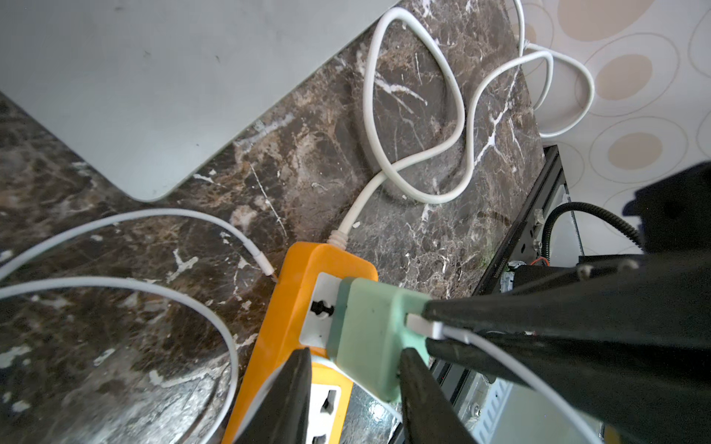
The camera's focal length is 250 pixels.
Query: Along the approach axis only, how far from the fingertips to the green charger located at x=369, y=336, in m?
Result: 0.009 m
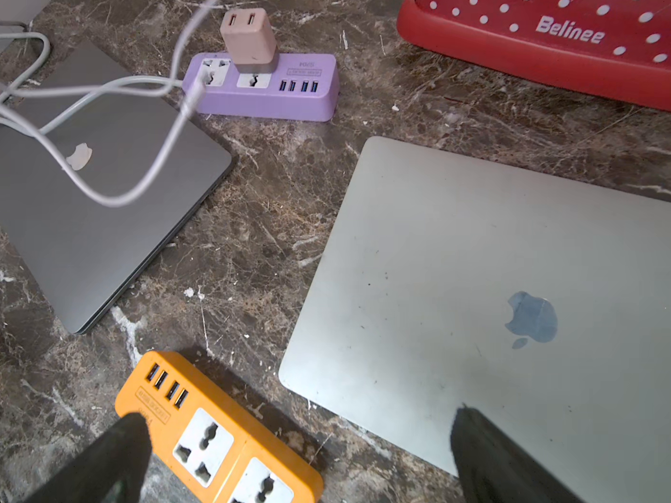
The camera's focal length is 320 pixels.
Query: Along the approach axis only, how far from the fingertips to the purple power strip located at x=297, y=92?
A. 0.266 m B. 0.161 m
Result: A. 0.266 m
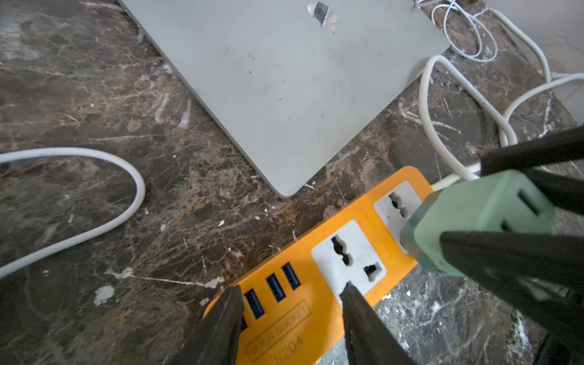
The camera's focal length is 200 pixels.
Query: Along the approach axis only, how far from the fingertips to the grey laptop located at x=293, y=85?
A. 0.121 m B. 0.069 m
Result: A. 0.121 m
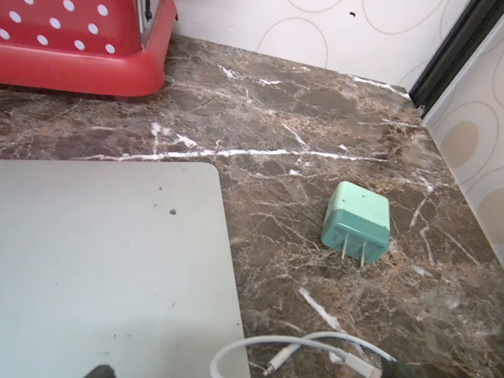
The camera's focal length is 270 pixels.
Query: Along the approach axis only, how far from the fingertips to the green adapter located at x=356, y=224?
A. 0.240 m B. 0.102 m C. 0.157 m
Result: B. 0.102 m
